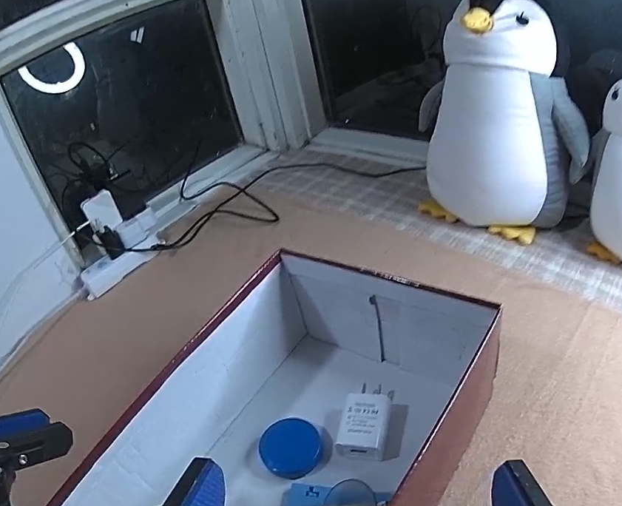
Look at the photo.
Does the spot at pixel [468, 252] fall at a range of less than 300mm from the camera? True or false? False.
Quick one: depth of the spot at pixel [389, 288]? Close to 333mm.
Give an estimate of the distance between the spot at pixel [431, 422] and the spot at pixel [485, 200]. Somewhere around 272mm.
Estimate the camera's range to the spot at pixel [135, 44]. I'd say 628mm.
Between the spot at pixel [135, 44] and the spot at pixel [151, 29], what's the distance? Straight line: 38mm.
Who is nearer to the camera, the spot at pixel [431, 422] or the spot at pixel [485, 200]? the spot at pixel [431, 422]
